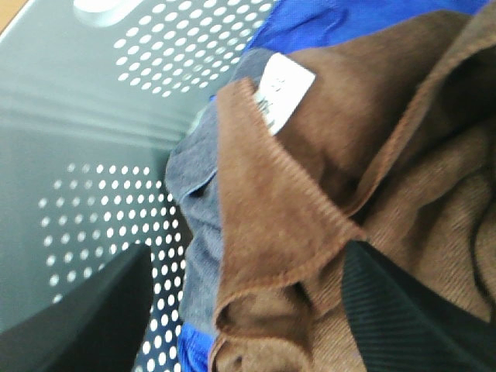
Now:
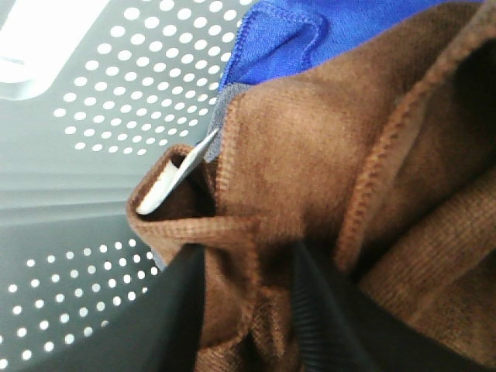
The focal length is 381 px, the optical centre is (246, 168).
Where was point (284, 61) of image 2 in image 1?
[304, 36]
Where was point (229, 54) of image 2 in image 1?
[261, 22]
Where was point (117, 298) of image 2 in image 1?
[134, 213]
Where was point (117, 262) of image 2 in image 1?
[135, 184]
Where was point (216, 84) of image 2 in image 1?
[242, 45]
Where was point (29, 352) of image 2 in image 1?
[69, 238]
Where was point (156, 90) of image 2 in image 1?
[196, 41]
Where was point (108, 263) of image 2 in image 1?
[128, 183]
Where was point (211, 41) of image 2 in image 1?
[252, 7]
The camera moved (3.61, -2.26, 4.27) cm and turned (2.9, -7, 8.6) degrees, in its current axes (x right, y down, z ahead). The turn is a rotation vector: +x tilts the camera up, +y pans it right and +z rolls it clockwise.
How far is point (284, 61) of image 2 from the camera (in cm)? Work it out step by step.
In image 1: (304, 36)
Lens distortion: small
Corrected for the turn = (304, 36) rotated by (-2.9, 7, -8.6) degrees = (332, 44)
Shift in x = 332 - 284 = 48 px
Pixels from centre = 332 - 246 = 86 px
Depth = (focal length × move right - pixels from centre × move ahead) / shift = (381 × 3.61 - 86 × 4.27) / 48 = (1375.41 - 367.22) / 48 = 1008.19 / 48 = 21.0 cm
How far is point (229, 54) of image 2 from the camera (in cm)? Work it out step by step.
In image 1: (261, 22)
Lens distortion: small
Corrected for the turn = (261, 22) rotated by (-2.9, 7, -8.6) degrees = (287, 38)
Shift in x = 287 - 229 = 58 px
Pixels from centre = 287 - 246 = 41 px
Depth = (focal length × move right - pixels from centre × move ahead) / shift = (381 × 3.61 - 41 × 4.27) / 58 = (1375.41 - 175.07) / 58 = 1200.34 / 58 = 20.7 cm
